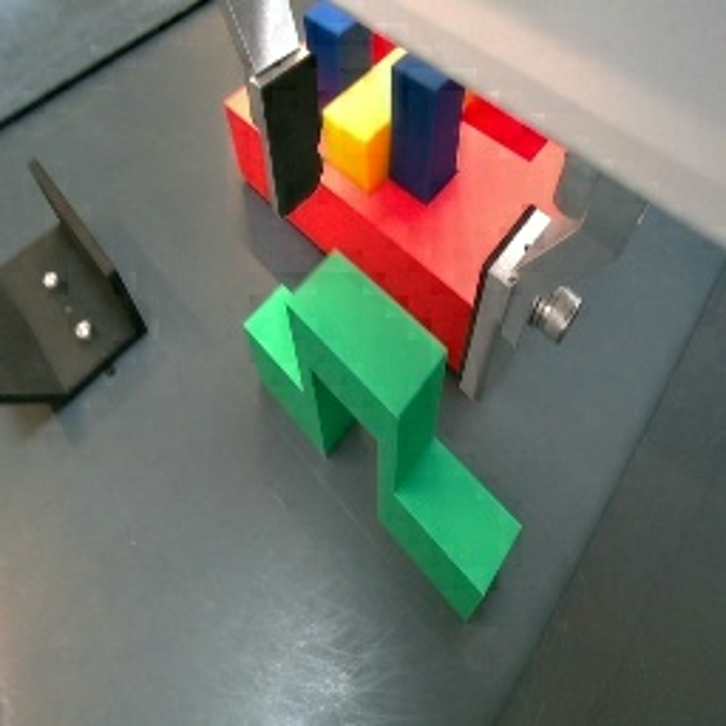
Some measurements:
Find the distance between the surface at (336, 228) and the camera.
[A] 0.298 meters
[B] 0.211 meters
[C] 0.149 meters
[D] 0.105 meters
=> A
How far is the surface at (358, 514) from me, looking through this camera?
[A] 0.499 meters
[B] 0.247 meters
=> B
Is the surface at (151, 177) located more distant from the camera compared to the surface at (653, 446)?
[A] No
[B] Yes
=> B
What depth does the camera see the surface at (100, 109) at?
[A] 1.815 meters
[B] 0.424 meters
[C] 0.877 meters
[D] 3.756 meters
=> B
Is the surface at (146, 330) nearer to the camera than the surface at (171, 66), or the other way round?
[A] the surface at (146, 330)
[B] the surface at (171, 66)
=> A
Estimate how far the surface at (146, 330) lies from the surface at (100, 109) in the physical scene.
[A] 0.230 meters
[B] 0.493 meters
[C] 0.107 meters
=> A
